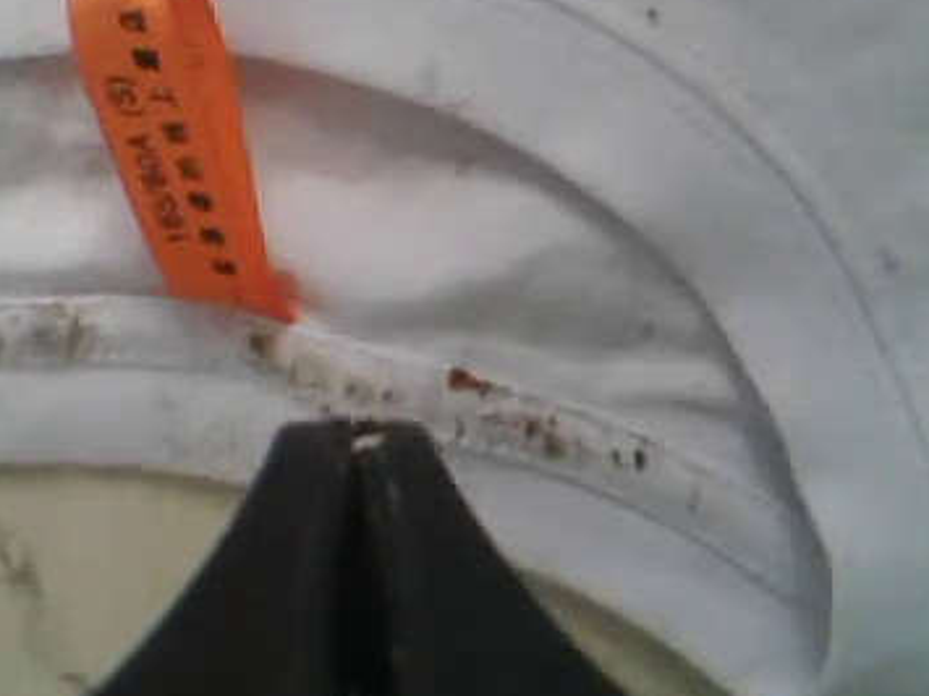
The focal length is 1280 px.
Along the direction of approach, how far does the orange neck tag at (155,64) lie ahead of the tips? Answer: 4.0 centimetres
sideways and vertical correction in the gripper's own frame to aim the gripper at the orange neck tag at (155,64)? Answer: 2.3 centimetres left; 3.3 centimetres up
